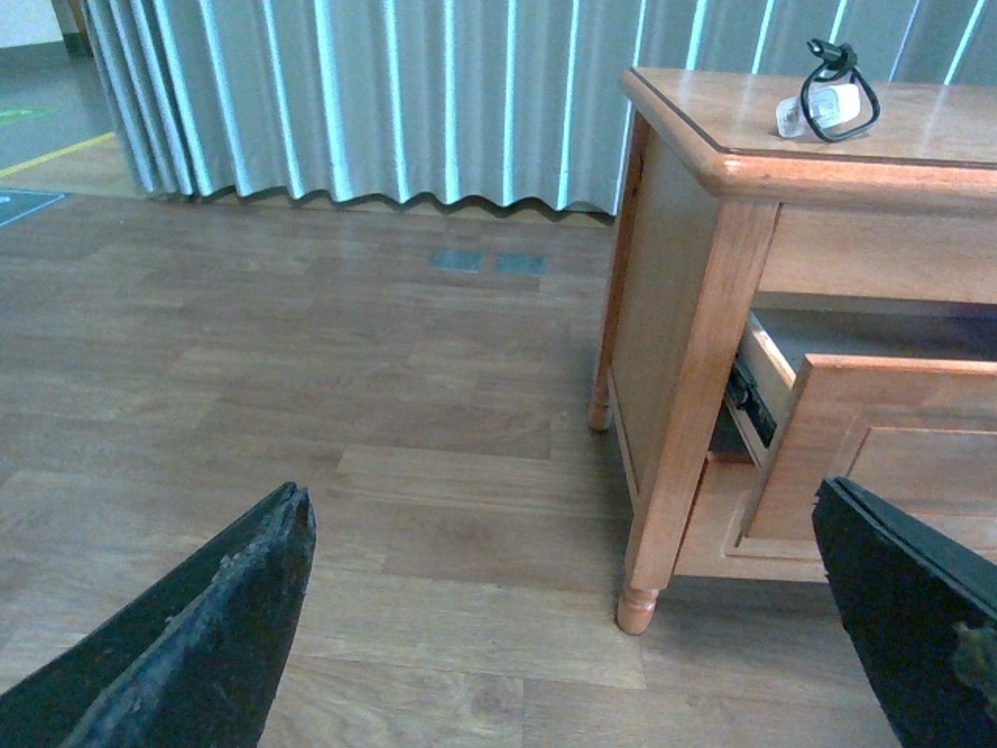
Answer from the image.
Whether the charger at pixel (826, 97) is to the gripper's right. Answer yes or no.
yes

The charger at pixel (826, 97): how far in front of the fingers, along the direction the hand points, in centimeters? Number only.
34.6

